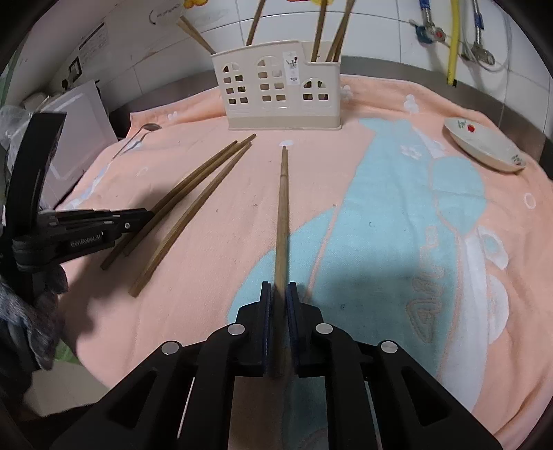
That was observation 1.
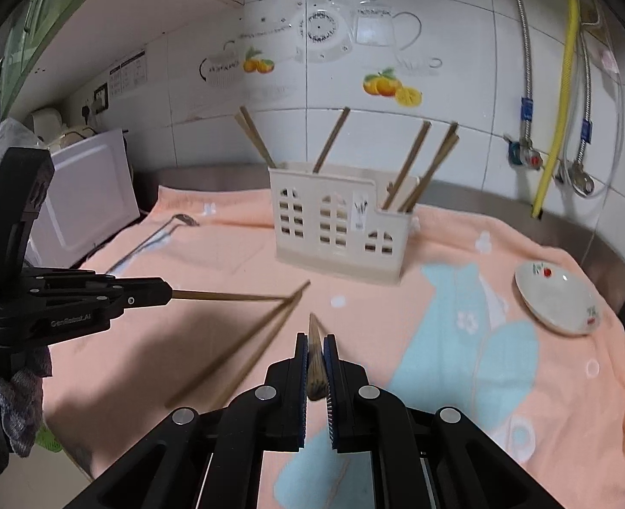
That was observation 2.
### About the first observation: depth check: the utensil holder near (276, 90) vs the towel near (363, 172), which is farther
The utensil holder.

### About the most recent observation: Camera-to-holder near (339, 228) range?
33.9 centimeters.

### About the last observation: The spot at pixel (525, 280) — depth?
33.2 centimeters.

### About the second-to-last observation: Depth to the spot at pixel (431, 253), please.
12.8 centimeters.

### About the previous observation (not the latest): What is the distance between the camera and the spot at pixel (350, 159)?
22.4 centimeters.

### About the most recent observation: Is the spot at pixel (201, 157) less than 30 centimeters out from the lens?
No.

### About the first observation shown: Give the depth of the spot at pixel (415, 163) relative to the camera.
20.9 centimeters.

